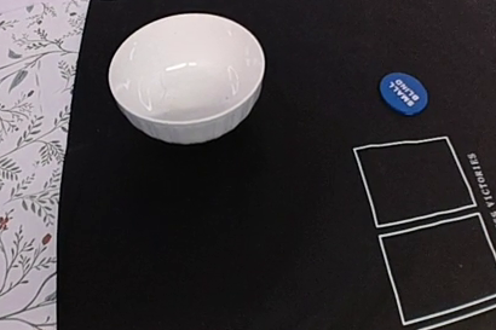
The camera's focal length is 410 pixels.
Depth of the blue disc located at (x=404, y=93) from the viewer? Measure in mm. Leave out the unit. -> 358
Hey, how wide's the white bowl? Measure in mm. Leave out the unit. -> 117
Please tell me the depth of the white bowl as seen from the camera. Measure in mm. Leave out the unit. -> 351
